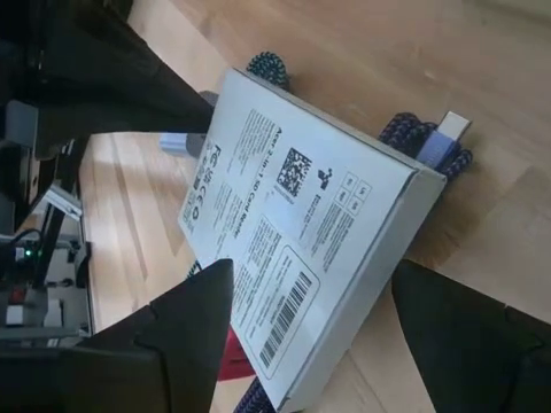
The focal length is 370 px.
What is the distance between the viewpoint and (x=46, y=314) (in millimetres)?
3621

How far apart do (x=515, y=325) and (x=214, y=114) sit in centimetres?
15.7

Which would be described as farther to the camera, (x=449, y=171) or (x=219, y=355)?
(x=449, y=171)

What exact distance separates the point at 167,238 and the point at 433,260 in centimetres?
21.6

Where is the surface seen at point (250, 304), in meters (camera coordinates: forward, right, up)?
(0.128, -0.008, -0.034)

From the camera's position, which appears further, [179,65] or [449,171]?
[179,65]

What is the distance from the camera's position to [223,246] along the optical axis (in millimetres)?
148

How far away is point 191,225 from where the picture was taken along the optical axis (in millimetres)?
174

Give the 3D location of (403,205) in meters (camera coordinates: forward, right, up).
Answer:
(0.088, 0.030, 0.000)

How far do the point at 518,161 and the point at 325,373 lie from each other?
0.272 ft

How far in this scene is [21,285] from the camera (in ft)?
2.31

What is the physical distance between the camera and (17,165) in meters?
0.18

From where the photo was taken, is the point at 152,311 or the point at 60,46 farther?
the point at 60,46

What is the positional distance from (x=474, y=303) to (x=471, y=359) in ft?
0.04

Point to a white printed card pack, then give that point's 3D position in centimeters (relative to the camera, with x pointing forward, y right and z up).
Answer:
(301, 231), at (11.2, 0.8, -0.7)

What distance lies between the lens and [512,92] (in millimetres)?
110

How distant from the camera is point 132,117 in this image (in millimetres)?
176

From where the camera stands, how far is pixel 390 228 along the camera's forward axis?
90mm
